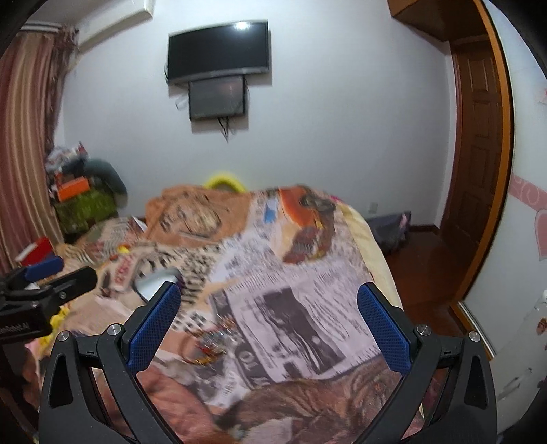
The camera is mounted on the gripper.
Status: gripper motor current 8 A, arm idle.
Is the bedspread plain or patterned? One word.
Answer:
Patterned
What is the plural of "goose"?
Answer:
Geese
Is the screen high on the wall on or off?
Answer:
The screen is dark and looks switched off.
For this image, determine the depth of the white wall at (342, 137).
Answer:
It's 4.6 feet away.
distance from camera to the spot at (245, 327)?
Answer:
Around 0.9 feet.
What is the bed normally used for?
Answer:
It is used for sleeping or resting on.
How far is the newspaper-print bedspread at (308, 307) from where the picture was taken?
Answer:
Somewhere near 1.1 feet.
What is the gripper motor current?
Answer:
The gripper motor current is 8 A.
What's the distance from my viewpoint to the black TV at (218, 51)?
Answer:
3.5 feet, roughly.
